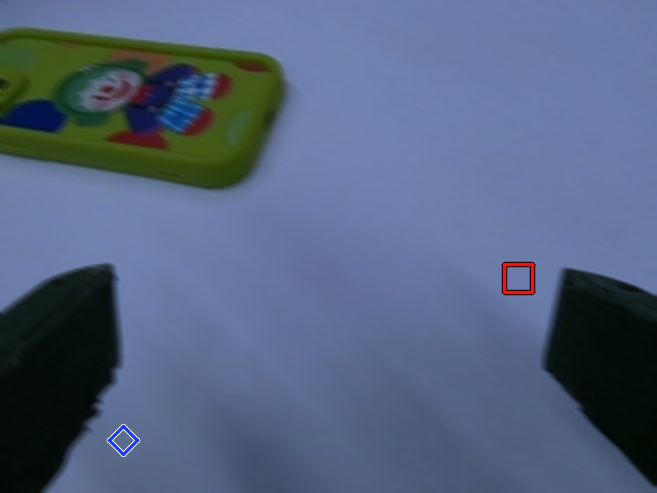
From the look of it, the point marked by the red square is 15.3 cm from the camera.
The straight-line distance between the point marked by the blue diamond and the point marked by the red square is 13.0 cm.
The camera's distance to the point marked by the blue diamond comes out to 11.6 cm.
